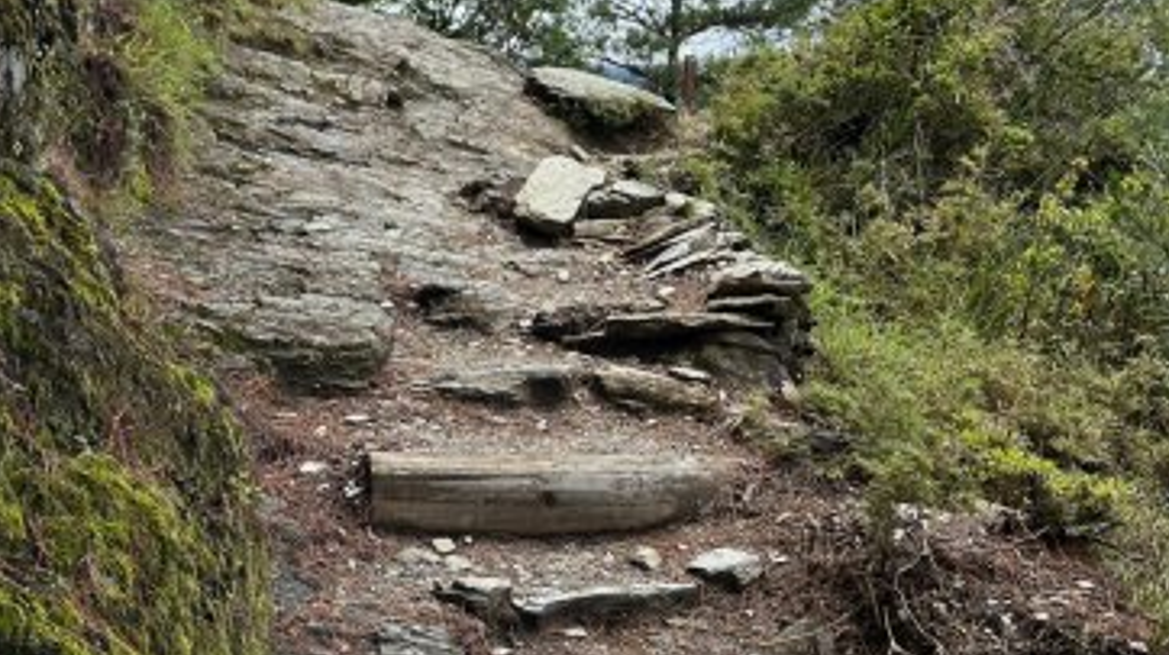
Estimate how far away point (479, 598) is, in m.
4.238
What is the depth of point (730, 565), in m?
4.625
